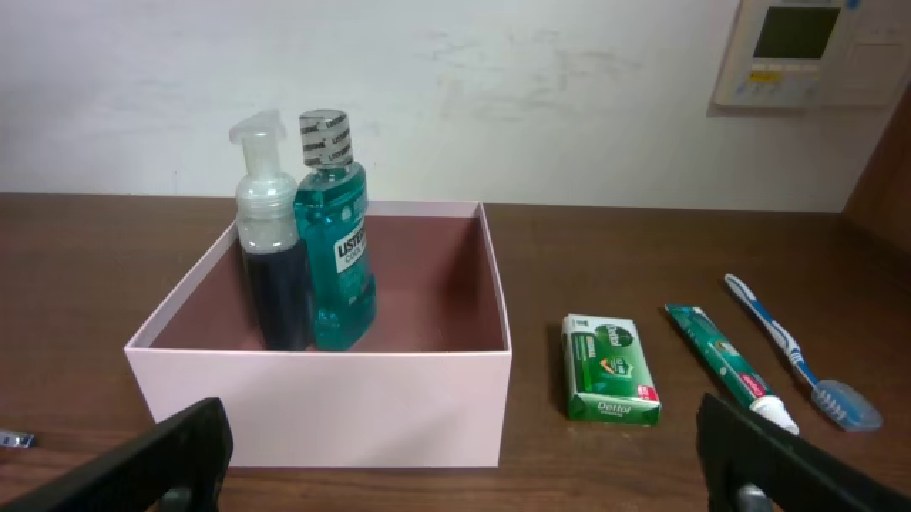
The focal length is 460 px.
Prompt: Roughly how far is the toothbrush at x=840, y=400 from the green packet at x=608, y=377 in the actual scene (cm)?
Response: ~16.2 centimeters

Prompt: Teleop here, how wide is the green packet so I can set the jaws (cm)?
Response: ~5.6 centimeters

